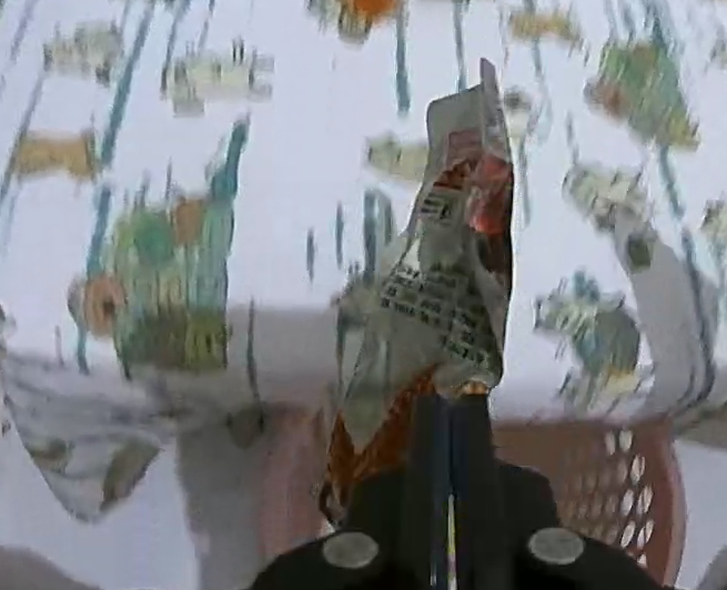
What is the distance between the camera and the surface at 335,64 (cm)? 30.5 cm
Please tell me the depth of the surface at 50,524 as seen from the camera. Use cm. 51.4 cm
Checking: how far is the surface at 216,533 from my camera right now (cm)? 53.5 cm
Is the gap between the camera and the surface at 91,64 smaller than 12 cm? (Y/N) N
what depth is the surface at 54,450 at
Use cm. 33.2 cm
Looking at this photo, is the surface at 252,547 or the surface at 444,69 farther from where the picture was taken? The surface at 252,547
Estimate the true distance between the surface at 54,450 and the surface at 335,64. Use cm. 24.6 cm
